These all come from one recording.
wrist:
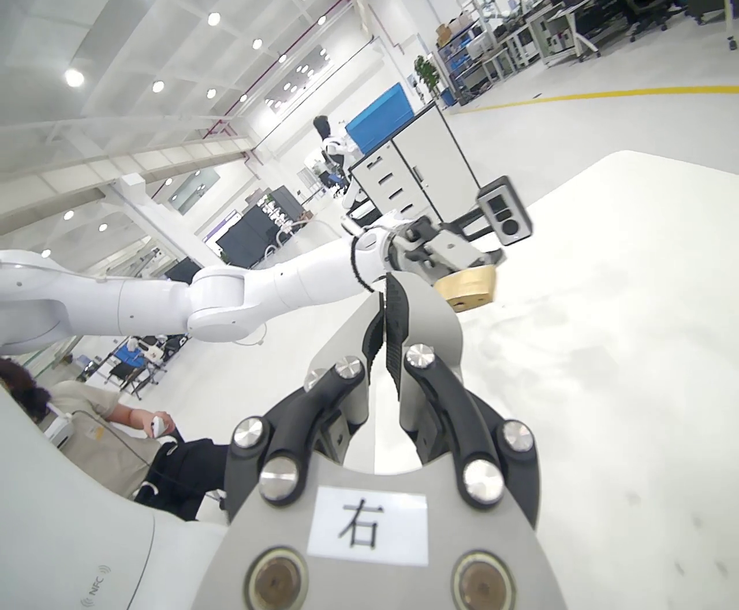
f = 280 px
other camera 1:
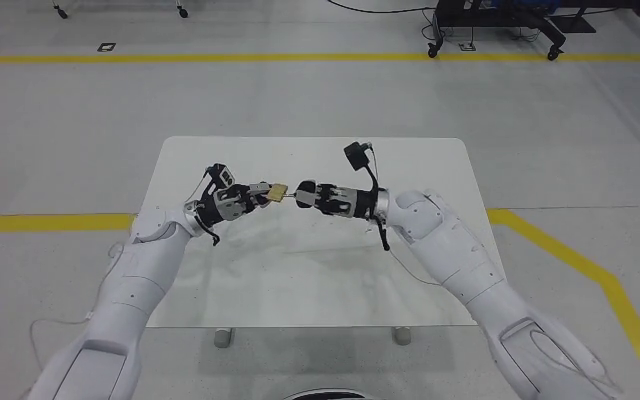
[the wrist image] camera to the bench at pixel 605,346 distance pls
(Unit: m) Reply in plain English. The bench at pixel 605,346 has a depth from the camera of 0.3 metres.
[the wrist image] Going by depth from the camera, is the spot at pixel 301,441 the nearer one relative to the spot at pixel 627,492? yes
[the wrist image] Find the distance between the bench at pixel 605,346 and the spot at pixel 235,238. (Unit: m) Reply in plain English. The real-world distance between the bench at pixel 605,346 and the spot at pixel 235,238 is approximately 5.6 metres.
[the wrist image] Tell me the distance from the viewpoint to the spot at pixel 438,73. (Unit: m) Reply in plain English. The camera's distance to the spot at pixel 438,73 comes out to 5.4 metres.
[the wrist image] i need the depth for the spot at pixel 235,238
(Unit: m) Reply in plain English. The distance between the lens and the spot at pixel 235,238 is 5.0 metres.
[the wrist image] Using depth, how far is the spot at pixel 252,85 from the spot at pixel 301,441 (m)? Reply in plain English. The straight-line distance between the spot at pixel 252,85 and the spot at pixel 301,441 is 7.6 metres.
